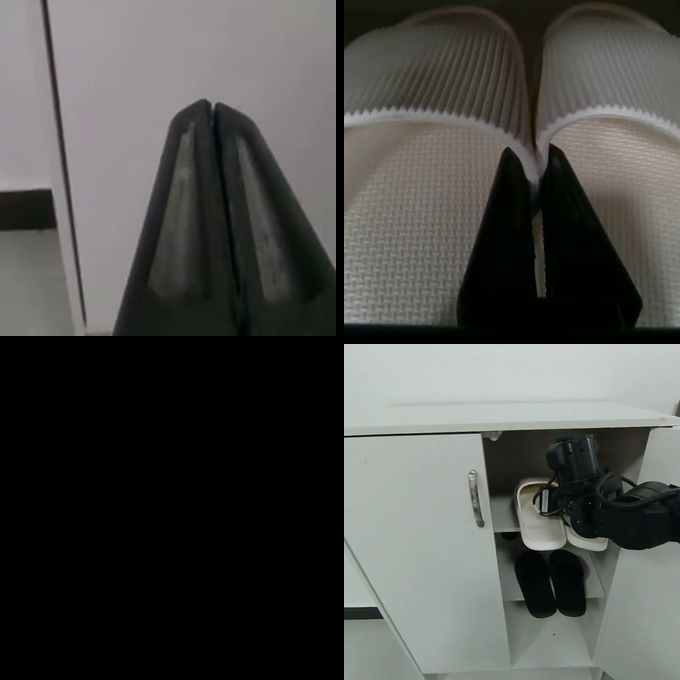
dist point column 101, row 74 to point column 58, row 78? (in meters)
Around 0.028m.

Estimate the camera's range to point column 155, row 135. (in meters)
Around 0.419m.

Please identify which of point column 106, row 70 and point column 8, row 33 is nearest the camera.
Point column 106, row 70.

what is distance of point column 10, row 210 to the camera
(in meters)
Around 0.920m.

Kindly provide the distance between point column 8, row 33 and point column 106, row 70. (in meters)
Around 0.397m.

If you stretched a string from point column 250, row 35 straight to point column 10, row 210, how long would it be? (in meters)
Around 0.642m.

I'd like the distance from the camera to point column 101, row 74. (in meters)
Around 0.374m.

